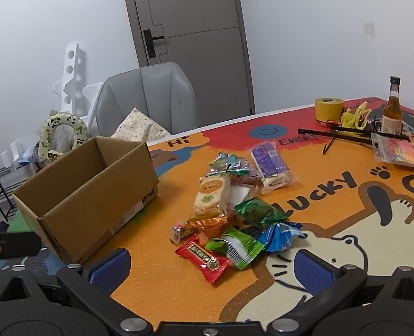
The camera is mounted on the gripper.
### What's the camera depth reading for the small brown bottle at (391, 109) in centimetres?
About 46.4 cm

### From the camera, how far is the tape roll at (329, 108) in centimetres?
About 59.1 cm

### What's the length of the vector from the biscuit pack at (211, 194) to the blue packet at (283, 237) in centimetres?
About 10.2 cm

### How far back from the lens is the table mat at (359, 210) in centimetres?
About 32.4 cm

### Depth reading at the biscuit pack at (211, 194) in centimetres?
About 32.2 cm

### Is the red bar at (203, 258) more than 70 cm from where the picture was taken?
No

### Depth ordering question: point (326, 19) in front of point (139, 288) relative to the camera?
No

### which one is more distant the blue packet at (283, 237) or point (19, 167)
Point (19, 167)

